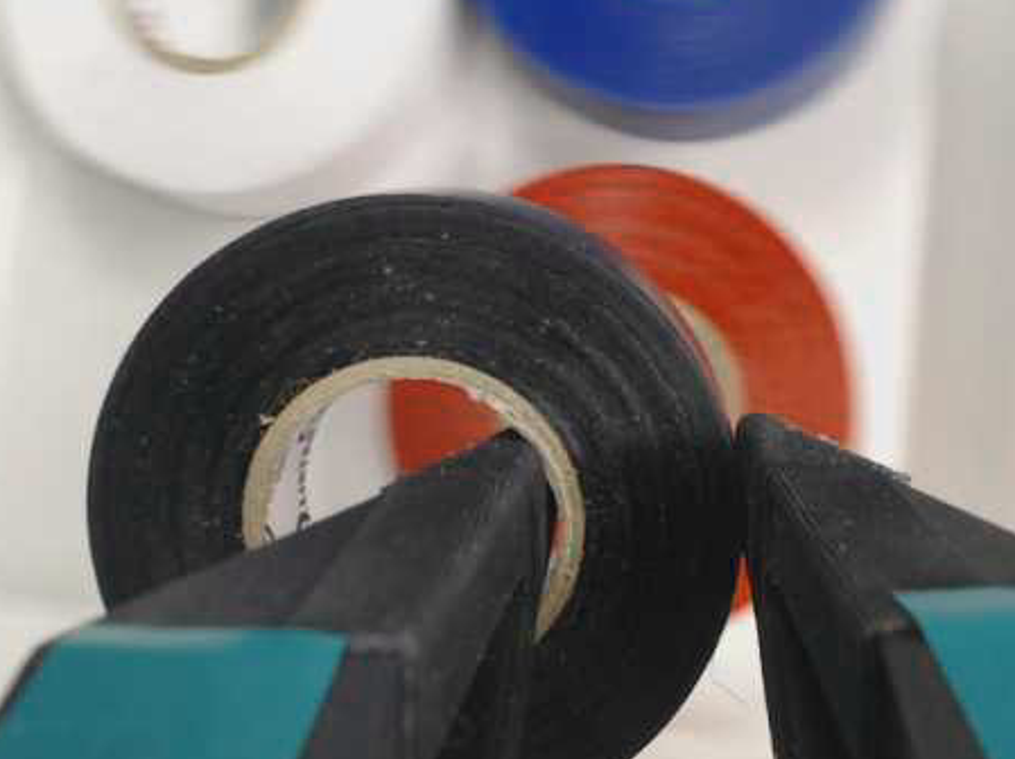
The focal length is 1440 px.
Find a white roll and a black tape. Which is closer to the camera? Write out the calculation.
White roll: pixel (231, 39), depth ~ 24.9 cm
Black tape: pixel (482, 283), depth ~ 13.7 cm
Depths: 13.7 < 24.9
Closer to the camera: black tape
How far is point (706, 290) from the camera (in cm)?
21.5
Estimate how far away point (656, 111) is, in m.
0.220
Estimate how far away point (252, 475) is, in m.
0.141
